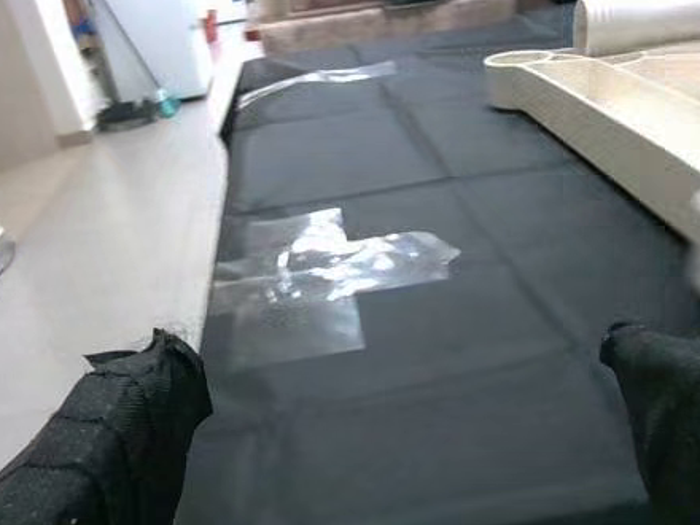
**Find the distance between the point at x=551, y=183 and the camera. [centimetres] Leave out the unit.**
38.7

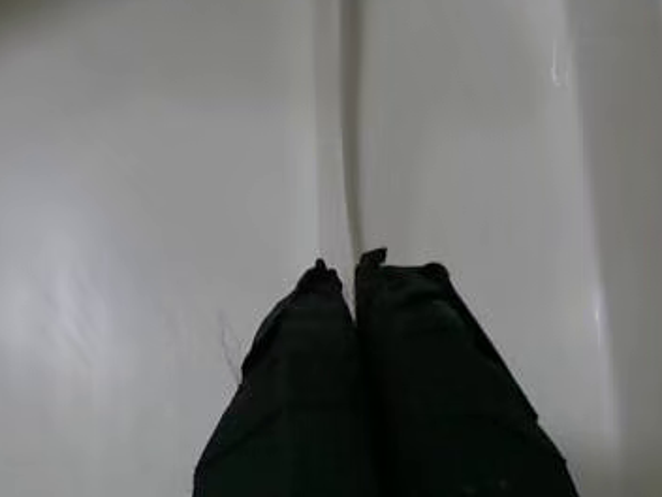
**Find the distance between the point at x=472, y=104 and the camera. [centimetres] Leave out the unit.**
15.4

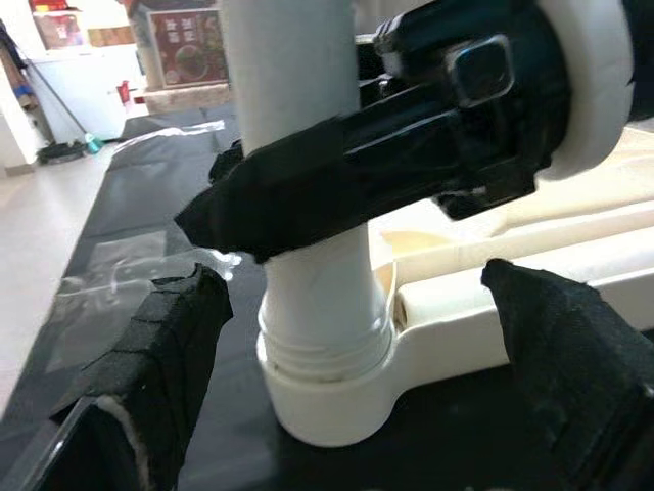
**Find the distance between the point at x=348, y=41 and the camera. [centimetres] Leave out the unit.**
11.7

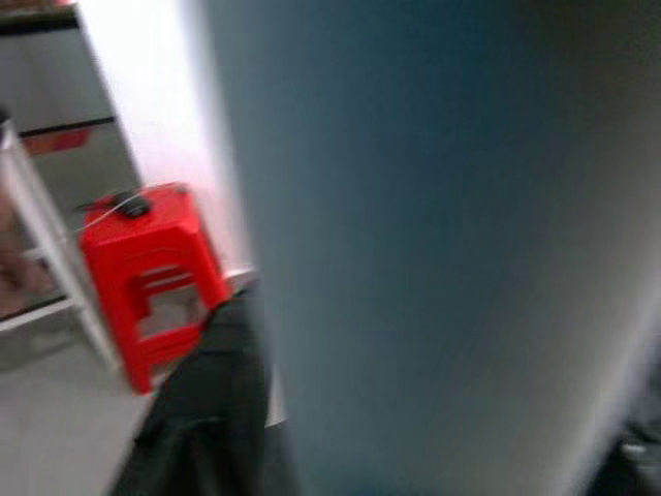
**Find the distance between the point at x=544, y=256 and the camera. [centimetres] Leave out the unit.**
4.6

